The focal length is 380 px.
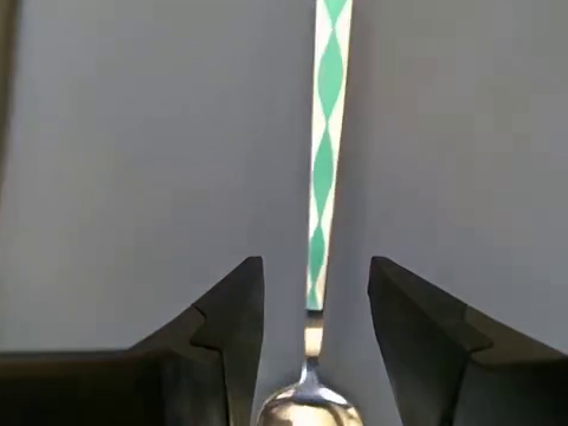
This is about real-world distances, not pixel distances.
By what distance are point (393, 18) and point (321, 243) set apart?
3.14 inches

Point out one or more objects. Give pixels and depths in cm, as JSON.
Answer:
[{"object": "silver spoon", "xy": [309, 407], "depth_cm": 13.8}, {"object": "green-and-white diamond-patterned handle", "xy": [326, 141], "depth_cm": 13.4}]

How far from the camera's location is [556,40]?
12.1cm

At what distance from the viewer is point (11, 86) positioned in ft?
0.495

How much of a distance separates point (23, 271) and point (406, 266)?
0.151m

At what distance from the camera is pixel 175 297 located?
14.6 cm

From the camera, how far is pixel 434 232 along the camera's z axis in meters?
0.131

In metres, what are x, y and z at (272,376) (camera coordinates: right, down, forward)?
(-0.004, 0.061, 0.143)

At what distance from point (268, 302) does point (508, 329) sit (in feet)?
0.293

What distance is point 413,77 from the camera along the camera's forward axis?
12.8 cm

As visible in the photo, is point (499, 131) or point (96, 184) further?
point (96, 184)

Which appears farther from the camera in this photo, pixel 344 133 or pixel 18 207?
pixel 18 207

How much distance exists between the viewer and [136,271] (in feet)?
0.486

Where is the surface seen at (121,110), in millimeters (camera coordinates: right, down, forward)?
(-62, -39, 144)

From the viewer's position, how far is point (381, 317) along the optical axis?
100mm

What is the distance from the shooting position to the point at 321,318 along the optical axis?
139 mm

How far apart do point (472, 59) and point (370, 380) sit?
0.115 m
